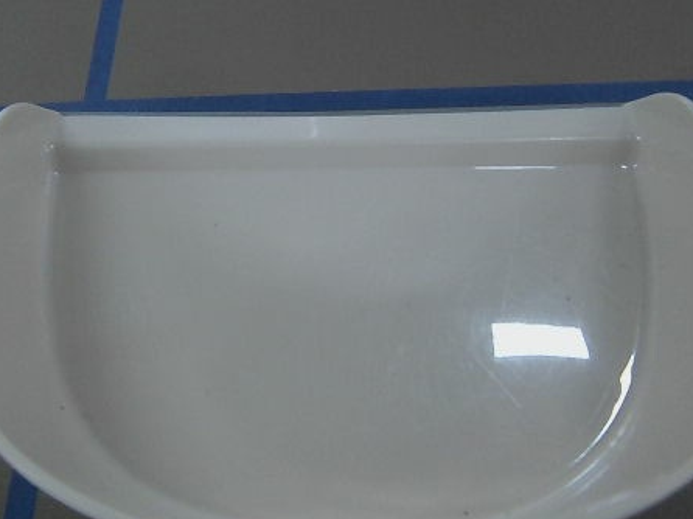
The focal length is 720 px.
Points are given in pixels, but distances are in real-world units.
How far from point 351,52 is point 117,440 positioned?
0.620ft

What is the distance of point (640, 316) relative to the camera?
247 millimetres

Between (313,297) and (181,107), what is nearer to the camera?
(313,297)

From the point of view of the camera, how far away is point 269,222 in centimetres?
26.3

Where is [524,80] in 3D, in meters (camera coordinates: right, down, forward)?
(0.075, -0.076, 0.307)

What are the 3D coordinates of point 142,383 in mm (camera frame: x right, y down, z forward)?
(-69, 41, 241)

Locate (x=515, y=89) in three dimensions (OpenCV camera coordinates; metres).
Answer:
(0.070, -0.071, 0.305)

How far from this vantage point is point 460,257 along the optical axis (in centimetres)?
25.6

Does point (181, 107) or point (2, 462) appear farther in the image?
point (181, 107)

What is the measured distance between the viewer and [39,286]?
9.83 inches

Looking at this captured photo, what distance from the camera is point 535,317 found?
248 millimetres

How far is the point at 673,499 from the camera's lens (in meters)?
0.235

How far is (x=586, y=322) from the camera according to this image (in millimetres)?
247

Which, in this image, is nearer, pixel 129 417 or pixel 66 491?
pixel 66 491

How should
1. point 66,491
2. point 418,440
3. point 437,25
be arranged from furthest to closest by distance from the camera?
1. point 437,25
2. point 418,440
3. point 66,491

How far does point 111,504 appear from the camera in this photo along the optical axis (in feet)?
0.616

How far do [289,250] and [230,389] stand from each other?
2.08 inches

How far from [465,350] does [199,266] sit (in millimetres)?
97

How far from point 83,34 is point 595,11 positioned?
23.3cm

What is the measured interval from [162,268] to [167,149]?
0.047m

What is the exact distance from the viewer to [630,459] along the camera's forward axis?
0.219 meters

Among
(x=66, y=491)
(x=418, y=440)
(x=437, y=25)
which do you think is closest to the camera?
(x=66, y=491)

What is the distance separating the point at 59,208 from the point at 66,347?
5.7 centimetres
